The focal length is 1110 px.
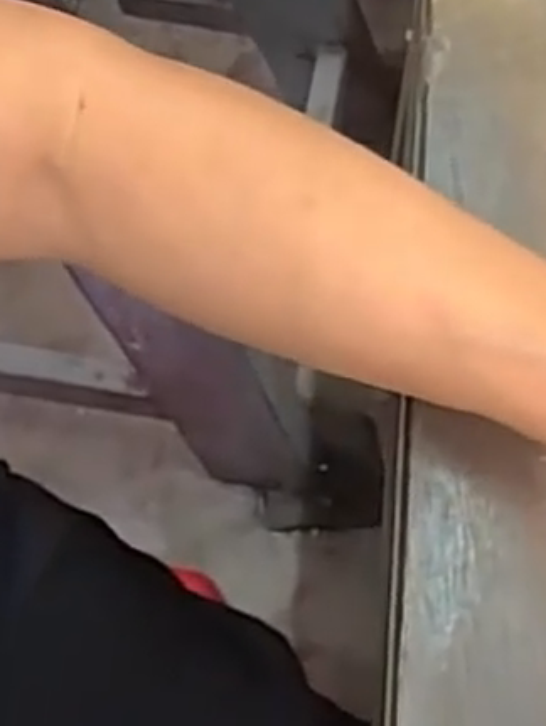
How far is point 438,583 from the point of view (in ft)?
1.11

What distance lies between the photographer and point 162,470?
3.438 feet

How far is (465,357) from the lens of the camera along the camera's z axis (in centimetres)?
29.8

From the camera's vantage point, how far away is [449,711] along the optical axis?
33.0cm

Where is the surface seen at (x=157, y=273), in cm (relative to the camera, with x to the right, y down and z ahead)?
(-3.4, -2.7, 33.5)

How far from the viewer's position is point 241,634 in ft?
1.88

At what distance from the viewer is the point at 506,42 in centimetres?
39.2

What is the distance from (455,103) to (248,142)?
10.8cm

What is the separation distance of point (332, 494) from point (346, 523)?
0.091ft

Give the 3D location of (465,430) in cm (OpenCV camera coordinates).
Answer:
(6.0, 2.0, 34.7)

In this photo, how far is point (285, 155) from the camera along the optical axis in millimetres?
310

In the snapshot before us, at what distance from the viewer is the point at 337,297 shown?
0.31 metres

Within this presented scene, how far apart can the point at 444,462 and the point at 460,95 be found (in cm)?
13.2

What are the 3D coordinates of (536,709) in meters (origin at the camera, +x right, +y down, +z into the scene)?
(0.075, 0.096, 0.329)

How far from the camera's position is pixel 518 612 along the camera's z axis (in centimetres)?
33.7
